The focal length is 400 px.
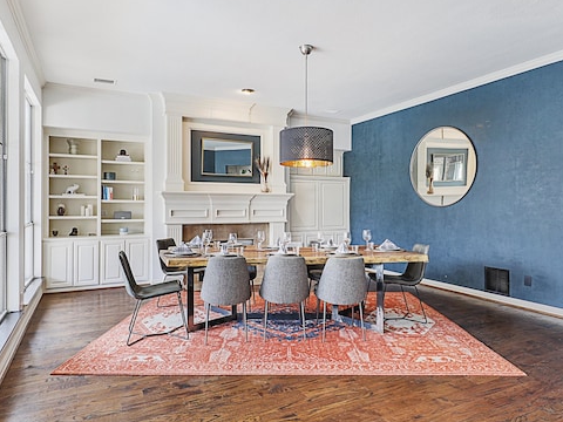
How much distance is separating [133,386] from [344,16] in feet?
11.4

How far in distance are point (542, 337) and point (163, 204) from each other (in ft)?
16.4

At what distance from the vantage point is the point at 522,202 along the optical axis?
4838 mm

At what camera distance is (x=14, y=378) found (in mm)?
2892

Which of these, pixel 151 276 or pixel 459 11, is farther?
pixel 151 276

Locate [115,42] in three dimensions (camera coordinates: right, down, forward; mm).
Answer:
(-1776, -1801, 4211)

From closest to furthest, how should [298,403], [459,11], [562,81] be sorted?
[298,403] < [459,11] < [562,81]

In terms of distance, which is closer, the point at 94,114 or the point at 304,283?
the point at 304,283

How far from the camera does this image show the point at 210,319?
4.27 meters

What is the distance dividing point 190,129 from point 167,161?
0.68 m

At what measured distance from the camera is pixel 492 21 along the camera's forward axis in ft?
12.1

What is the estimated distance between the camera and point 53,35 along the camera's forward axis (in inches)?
159

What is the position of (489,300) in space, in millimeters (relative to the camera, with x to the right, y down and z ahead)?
(2673, 1149, 5187)

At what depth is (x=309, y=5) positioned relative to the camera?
3365 millimetres

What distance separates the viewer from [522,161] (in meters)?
4.84

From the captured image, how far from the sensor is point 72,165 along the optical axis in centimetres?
610

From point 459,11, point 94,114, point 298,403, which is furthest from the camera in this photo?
point 94,114

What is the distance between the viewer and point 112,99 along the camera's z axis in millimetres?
5944

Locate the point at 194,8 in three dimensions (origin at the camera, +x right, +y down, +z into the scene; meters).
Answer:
(-0.77, -1.77, 3.45)

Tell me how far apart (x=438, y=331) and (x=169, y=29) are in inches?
156

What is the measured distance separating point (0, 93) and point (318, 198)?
5373 mm

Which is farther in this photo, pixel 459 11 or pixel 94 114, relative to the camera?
pixel 94 114

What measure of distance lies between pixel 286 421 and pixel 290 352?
3.51 feet
